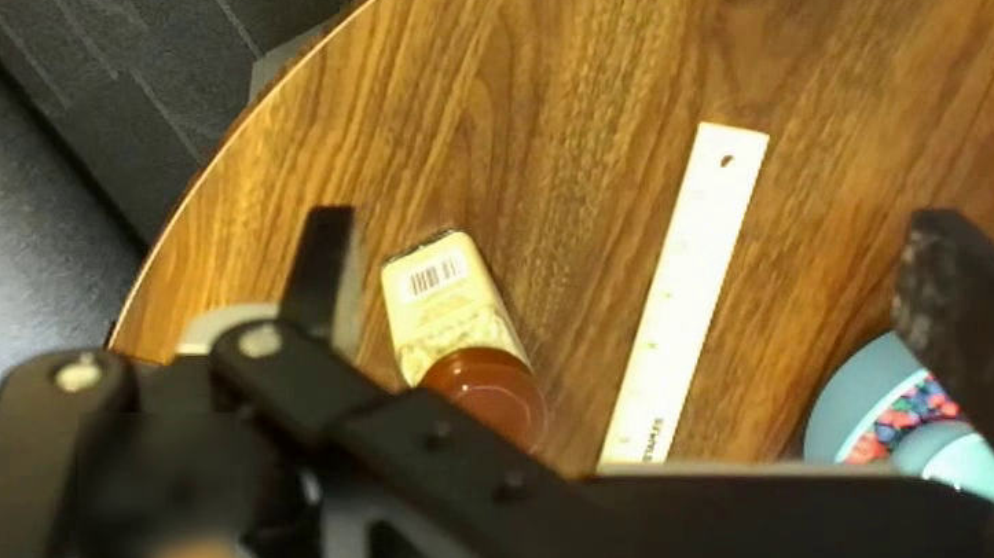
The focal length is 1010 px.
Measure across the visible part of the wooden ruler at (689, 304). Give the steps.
True size ≈ 3.2 cm
Endpoints: (649, 291), (712, 312)
Size in the image = √((712 − 649)² + (312 − 291)²) = 66 px
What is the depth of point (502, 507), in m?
0.083
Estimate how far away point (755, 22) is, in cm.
42.4
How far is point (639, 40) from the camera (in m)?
0.419
